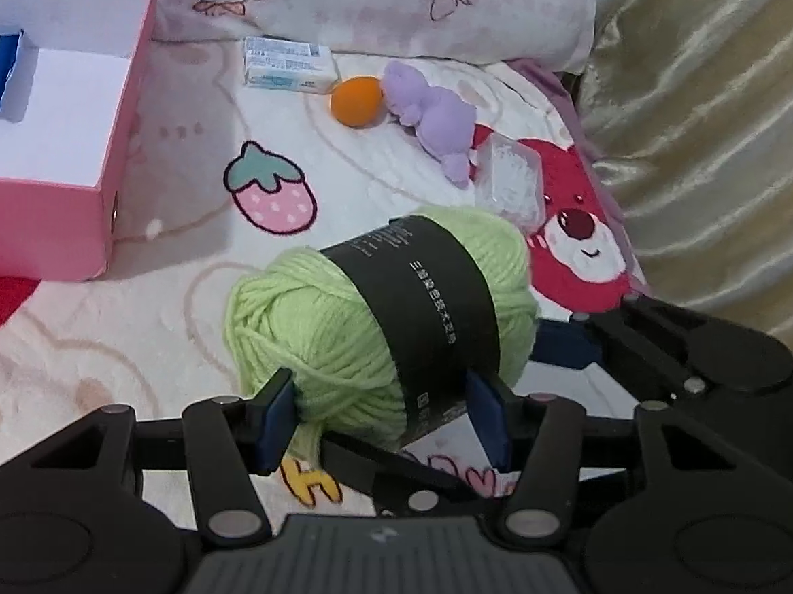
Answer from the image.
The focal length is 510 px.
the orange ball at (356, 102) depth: 408 mm
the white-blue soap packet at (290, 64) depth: 397 mm
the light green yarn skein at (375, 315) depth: 141 mm
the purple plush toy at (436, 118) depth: 423 mm
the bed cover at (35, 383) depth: 233 mm
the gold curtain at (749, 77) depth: 614 mm
